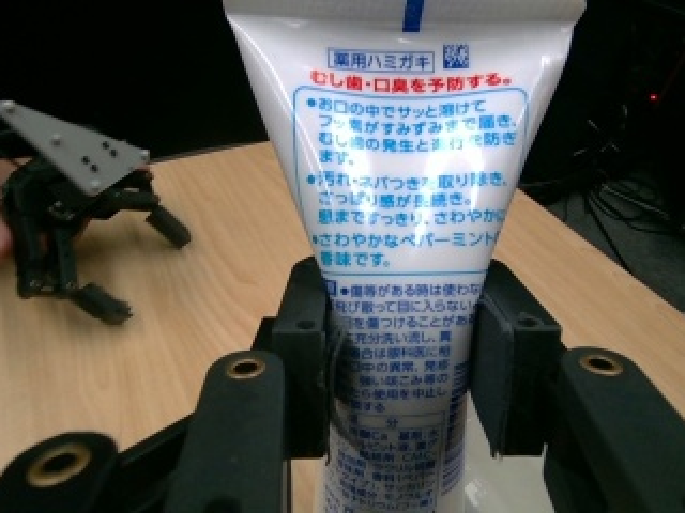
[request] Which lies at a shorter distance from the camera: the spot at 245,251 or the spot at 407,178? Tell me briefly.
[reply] the spot at 407,178
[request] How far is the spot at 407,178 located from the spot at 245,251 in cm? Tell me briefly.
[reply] approx 38 cm
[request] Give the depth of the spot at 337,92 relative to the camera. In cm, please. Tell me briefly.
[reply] Its depth is about 8 cm.
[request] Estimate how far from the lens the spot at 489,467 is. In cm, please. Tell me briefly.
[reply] It's about 30 cm away.
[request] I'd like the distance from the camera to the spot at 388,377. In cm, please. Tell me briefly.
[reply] The camera is 9 cm from the spot at 388,377.
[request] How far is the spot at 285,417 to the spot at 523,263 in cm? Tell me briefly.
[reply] It's about 45 cm.
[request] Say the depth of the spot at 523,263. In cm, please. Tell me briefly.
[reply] It's roughly 47 cm from the lens.
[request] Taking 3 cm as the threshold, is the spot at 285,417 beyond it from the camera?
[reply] Yes
